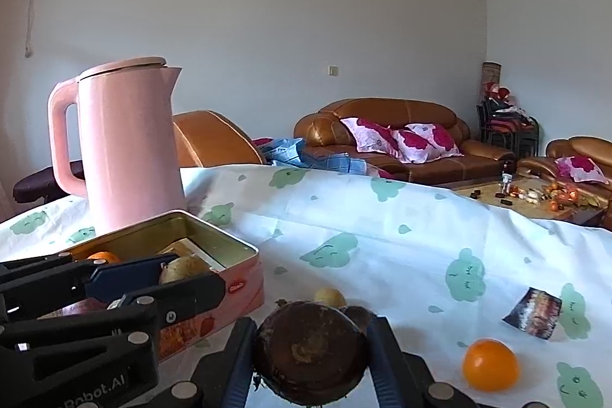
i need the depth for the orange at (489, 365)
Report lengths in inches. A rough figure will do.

about 7 in

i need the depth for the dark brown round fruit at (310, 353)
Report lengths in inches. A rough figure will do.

about 4 in

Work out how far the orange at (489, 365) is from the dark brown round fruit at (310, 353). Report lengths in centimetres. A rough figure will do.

about 14 cm

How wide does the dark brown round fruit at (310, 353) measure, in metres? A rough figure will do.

about 0.04 m

